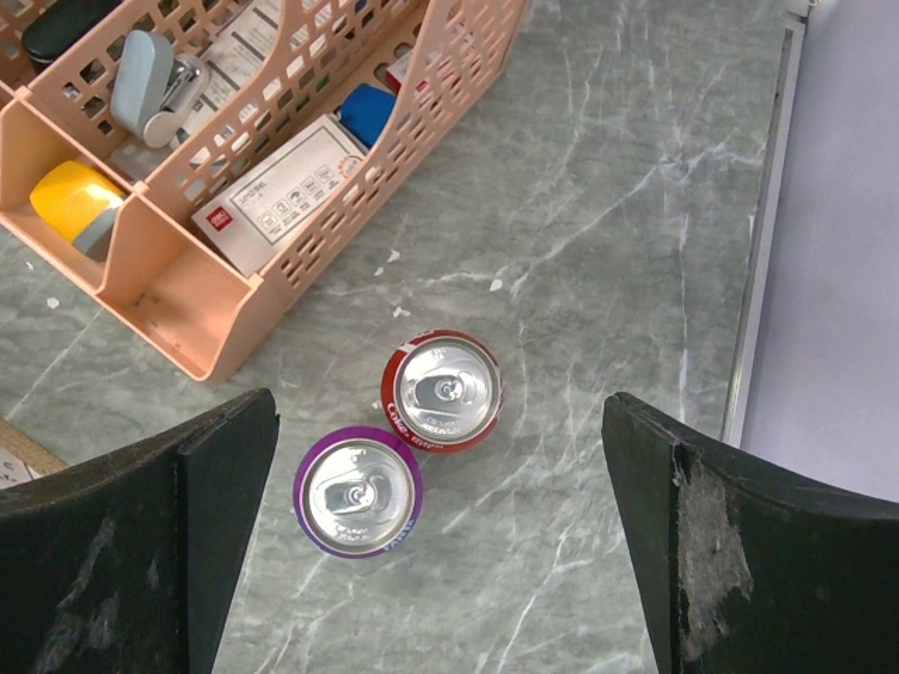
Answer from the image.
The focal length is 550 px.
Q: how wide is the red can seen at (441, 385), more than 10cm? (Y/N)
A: N
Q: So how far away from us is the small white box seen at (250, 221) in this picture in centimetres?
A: 34.8cm
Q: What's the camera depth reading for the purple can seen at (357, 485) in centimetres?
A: 26.3cm
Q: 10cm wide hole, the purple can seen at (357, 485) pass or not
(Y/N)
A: Y
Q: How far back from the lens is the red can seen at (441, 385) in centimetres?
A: 27.6cm
